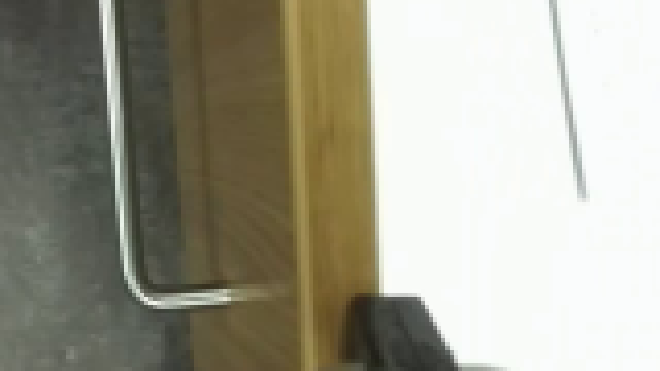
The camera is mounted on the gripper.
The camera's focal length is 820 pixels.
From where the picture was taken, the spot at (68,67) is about 939 millimeters away.
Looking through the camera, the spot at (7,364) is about 924 millimeters away.
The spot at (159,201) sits 977 millimeters from the camera.
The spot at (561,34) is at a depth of 290 millimeters.
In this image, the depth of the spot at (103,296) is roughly 955 millimeters.
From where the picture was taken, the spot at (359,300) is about 166 millimeters away.
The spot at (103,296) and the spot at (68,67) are 274 millimeters apart.
